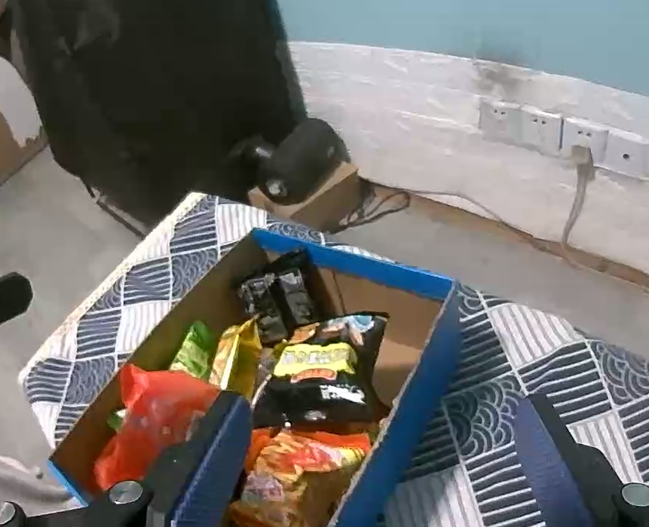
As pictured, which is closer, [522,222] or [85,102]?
[85,102]

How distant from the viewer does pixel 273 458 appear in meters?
0.276

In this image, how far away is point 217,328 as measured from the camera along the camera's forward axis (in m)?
0.457

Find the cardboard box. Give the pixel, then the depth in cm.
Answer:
(402, 393), 29.1 cm

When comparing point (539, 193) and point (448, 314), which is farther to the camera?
point (539, 193)

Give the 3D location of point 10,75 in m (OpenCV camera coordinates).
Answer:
(-1.793, -1.057, 2.023)

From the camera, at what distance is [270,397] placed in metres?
0.316

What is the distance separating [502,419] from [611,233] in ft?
2.133

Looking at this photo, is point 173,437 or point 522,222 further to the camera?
point 522,222

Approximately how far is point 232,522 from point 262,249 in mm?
271

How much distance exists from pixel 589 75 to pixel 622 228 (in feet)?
1.049

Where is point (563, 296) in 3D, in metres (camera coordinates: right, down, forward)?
(0.487, 0.065, 0.863)

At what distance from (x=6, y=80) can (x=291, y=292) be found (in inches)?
101.87

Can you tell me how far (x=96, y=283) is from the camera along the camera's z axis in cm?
129.7

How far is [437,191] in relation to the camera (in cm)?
107.5

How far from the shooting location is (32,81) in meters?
0.811

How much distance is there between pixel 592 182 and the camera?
0.770 m

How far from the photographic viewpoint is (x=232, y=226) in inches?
25.31
